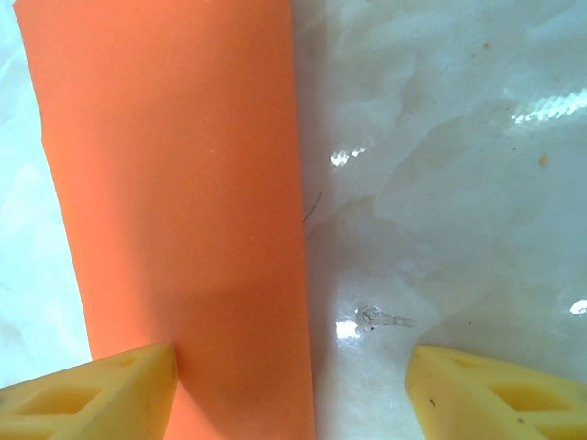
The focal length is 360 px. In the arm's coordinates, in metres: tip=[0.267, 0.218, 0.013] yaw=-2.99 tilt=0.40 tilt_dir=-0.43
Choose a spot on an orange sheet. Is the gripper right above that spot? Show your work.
Orange sheet: pixel (166, 98)
Spot straight below the gripper: (297, 357)
Offset right in the picture ≈ -0.030 m
Offset up in the picture ≈ 0.065 m
Picture right, in the arm's axes = (cos(yaw), sin(yaw)) = (cos(-2.99), sin(-2.99)) = (-0.989, -0.151)
Picture up, in the arm's axes = (-sin(yaw), cos(yaw)) = (0.151, -0.989)
Move = offset right × picture right + offset up × picture up = -0.030 × (-0.989, -0.151) + 0.065 × (0.151, -0.989) = (0.039, -0.060) m
Target = tip + move = (0.267, 0.218) + (0.039, -0.060) = (0.306, 0.158) m
Distance to move = √(0.039² + (-0.060)²) = 0.072 m
Lined up (within 0.02 m)? 0.072 ≥ 0.02, so no
